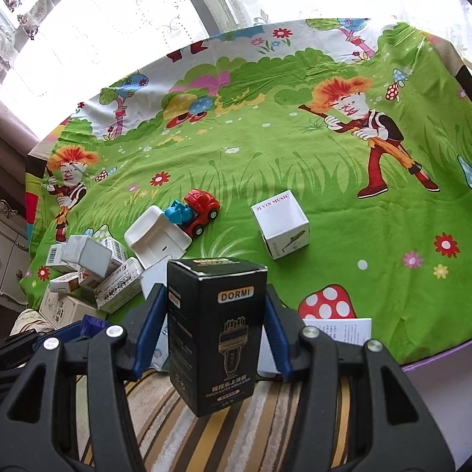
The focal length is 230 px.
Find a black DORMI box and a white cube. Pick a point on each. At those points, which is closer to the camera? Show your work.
Black DORMI box: pixel (216, 331), depth ≈ 8.9 cm
White cube: pixel (280, 224), depth ≈ 18.5 cm
Comparison: 8.9 < 18.5
Answer: black DORMI box
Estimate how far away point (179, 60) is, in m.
0.44
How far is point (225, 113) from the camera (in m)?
0.40
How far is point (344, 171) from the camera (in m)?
0.23
